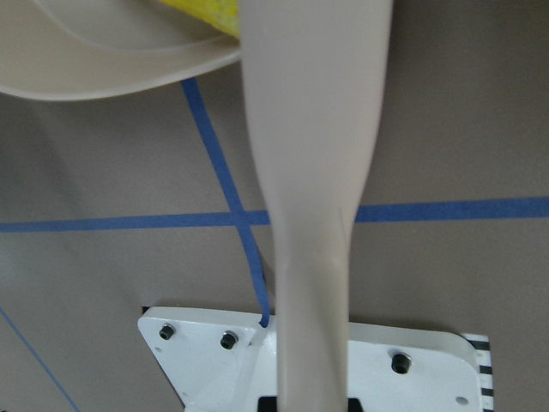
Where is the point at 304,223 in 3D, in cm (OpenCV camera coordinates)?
(1.0, 0.6, 13.6)

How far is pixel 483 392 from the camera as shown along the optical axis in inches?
9.47

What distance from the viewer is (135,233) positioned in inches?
11.55

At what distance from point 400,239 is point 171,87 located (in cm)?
14.6

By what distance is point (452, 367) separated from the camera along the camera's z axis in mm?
220

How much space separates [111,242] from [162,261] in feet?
0.159

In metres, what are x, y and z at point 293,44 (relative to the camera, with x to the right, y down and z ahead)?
(0.006, -0.054, 0.133)

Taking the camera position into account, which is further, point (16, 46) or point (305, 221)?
point (16, 46)

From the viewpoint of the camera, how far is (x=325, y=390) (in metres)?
0.125

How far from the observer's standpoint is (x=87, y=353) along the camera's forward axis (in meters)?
0.443

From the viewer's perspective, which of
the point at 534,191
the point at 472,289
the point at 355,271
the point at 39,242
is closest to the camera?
the point at 534,191

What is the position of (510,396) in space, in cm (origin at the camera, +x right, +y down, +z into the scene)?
(13.7, 11.2, 23.1)

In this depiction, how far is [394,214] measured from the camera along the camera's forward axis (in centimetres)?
19.9

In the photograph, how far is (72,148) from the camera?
0.272 metres

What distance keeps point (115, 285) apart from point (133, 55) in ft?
0.684

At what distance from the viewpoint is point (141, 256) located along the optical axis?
30.6 cm

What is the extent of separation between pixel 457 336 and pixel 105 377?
40.2 centimetres

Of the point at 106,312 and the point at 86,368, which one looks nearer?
the point at 106,312

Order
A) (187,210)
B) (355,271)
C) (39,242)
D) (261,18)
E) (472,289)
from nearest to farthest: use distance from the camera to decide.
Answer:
(261,18) < (472,289) < (355,271) < (187,210) < (39,242)

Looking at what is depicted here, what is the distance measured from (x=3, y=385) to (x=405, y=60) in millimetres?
793

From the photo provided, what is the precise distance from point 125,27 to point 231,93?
2.58 inches

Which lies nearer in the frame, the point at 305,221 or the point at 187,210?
the point at 305,221

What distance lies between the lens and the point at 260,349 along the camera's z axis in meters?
0.256
